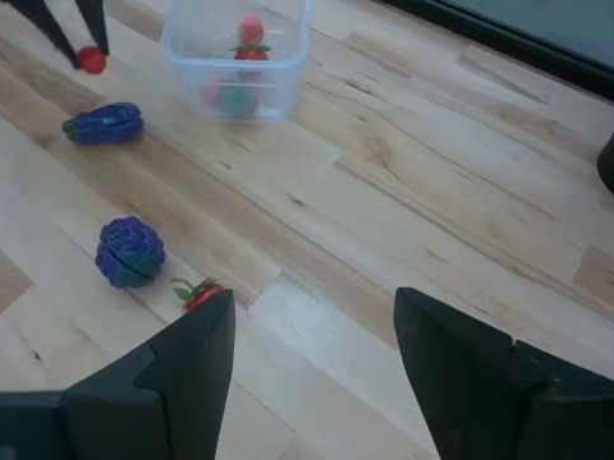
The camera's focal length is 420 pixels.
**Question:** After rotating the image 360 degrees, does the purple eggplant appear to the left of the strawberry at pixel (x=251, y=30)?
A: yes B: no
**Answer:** A

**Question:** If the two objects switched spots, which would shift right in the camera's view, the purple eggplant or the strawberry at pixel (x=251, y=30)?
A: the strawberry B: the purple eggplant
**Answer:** B

